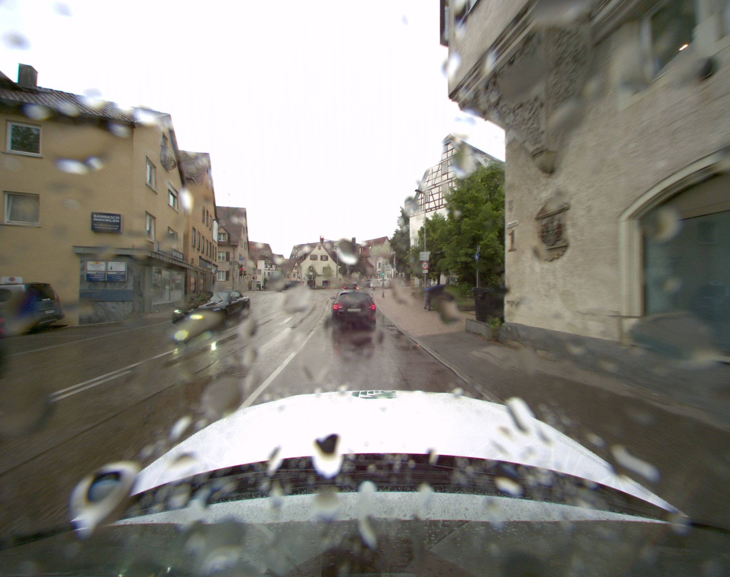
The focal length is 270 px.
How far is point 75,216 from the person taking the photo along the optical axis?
459 inches

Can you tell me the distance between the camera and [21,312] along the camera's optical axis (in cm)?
406

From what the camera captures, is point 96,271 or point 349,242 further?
point 349,242

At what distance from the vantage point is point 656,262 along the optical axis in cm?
403

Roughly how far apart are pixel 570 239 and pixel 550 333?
182cm

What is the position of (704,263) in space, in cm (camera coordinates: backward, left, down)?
(-365, -446, -30)

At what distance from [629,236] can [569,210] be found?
45.0 inches

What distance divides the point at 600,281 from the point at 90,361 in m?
10.1

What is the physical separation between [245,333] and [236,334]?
291 mm

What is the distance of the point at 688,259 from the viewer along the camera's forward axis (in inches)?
151

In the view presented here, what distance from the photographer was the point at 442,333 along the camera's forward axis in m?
8.73

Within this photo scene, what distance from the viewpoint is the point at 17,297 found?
4.04m

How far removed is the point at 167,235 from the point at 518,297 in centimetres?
1993

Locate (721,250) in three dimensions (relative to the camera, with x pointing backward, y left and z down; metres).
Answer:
(-3.46, -4.44, -0.45)

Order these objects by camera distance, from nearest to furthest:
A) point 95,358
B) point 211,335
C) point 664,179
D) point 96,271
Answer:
point 664,179
point 95,358
point 211,335
point 96,271

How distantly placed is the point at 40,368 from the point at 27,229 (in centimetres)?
1180

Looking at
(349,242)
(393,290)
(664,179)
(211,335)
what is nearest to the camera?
(664,179)

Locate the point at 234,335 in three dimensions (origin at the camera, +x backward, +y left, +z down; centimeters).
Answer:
(-908, 452, 160)

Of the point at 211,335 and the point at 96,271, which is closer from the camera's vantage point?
the point at 211,335

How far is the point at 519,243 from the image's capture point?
6.30 meters

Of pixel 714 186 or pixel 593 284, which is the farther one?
pixel 593 284

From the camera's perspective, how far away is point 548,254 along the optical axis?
213 inches

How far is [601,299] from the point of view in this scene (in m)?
4.39
